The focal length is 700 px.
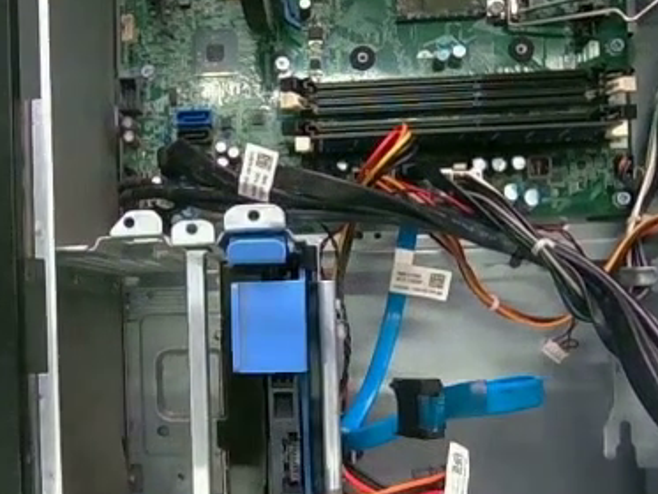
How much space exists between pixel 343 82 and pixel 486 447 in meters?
0.191

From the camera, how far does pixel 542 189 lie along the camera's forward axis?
1.124 ft

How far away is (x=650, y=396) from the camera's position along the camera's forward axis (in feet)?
0.761

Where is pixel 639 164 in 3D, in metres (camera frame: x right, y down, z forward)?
(0.146, -0.038, 0.350)

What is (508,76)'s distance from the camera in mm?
340

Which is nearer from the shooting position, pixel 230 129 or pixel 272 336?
pixel 272 336

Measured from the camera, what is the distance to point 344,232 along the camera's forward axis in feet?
0.957

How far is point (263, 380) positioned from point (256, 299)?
0.024m

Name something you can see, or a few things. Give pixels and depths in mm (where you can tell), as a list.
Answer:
- blue data wire (459, 397)
- disk (265, 327): 197 mm
- motherboard (403, 30): 350 mm

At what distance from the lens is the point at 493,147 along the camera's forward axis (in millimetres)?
339

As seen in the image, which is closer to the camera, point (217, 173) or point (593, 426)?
point (217, 173)

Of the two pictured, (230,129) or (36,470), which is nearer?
(36,470)

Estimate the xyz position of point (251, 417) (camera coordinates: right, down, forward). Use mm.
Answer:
(-23, 49, 199)

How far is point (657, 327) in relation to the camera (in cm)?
25.9

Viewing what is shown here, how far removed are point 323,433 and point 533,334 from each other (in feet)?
0.593

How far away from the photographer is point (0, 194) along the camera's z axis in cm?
18.2

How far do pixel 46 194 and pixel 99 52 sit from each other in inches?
5.73

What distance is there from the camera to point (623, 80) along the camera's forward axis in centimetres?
33.0
